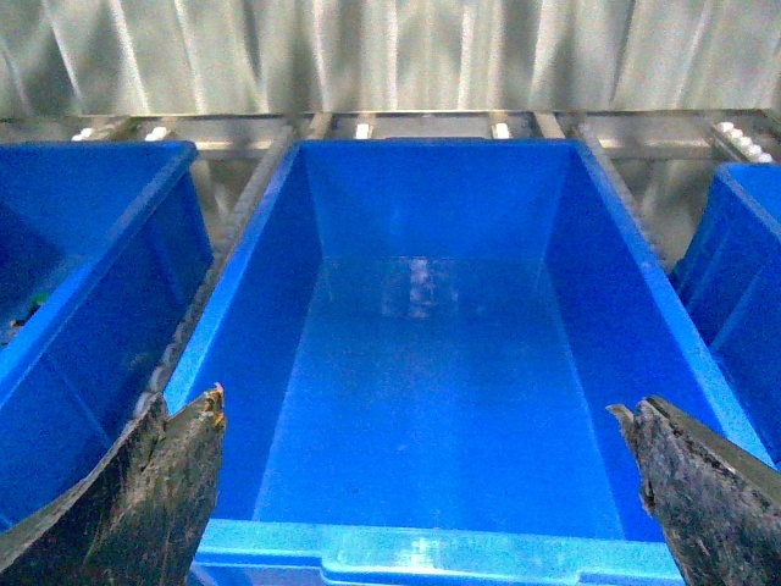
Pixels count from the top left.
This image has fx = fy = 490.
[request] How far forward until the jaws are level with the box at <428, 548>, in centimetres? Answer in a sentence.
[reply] The forward offset of the box at <428, 548> from the gripper's fingertips along the gripper's pointing direction is 6.3 cm.
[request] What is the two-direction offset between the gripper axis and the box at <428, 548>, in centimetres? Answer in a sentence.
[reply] To line the gripper up with the box at <428, 548> in its own frame, it should move 1.0 cm to the right and 14.8 cm down.
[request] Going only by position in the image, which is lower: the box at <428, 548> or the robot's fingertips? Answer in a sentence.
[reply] In the image, the box at <428, 548> appears lower than the robot's fingertips.
